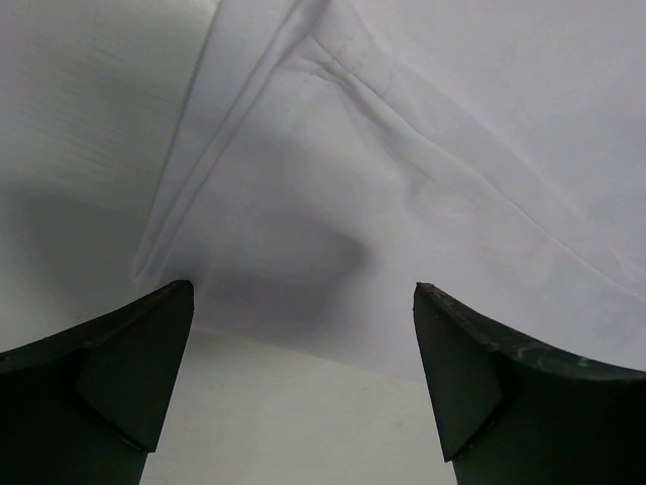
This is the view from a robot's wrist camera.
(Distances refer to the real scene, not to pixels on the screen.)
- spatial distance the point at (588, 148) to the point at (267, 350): 18 cm
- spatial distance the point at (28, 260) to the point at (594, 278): 29 cm
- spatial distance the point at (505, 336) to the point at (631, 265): 21 cm
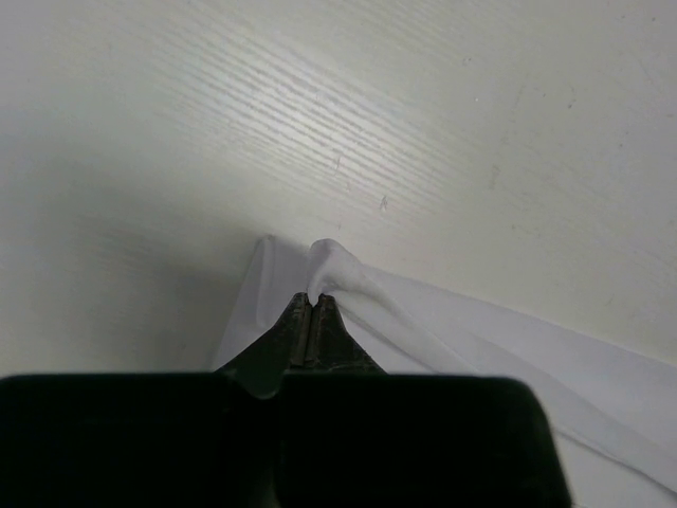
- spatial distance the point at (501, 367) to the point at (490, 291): 5 cm
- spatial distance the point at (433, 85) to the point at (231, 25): 10 cm
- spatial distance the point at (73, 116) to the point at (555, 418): 32 cm
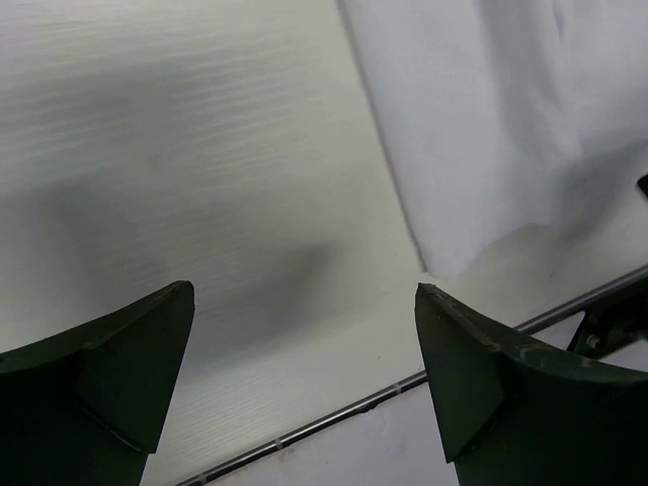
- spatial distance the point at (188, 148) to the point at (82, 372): 10 cm
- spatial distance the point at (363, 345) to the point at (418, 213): 10 cm
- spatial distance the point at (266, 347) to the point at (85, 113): 15 cm
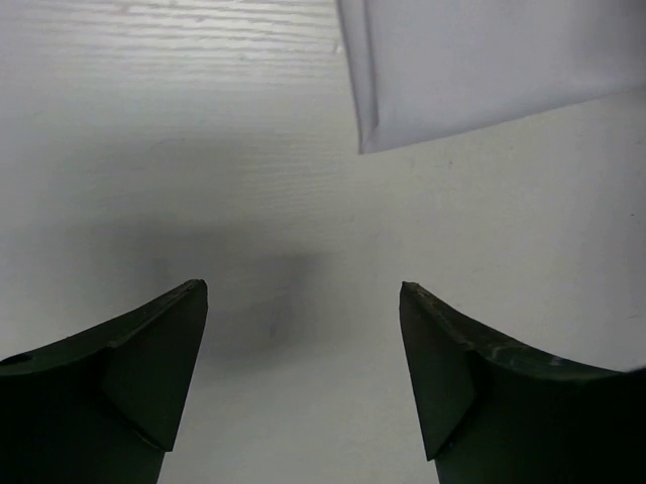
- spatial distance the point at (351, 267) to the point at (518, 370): 16 cm
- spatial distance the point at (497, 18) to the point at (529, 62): 3 cm
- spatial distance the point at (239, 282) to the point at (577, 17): 23 cm
